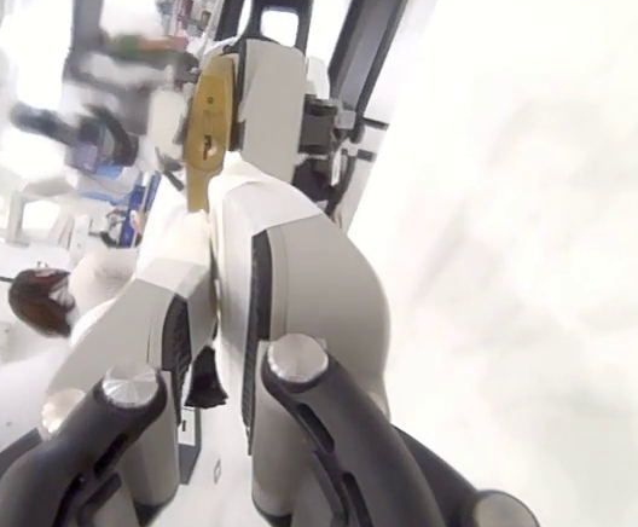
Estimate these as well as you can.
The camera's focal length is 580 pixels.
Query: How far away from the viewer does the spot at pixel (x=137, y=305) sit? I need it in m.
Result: around 0.098 meters
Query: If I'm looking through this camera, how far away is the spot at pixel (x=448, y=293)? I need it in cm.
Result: around 48.6 centimeters
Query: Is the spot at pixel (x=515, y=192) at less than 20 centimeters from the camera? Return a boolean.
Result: false
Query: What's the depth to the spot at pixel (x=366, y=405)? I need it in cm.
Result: around 8.6 centimeters
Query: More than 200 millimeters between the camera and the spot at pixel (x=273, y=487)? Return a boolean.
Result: false
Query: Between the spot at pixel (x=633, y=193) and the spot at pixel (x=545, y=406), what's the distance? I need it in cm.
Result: around 13.0 centimeters
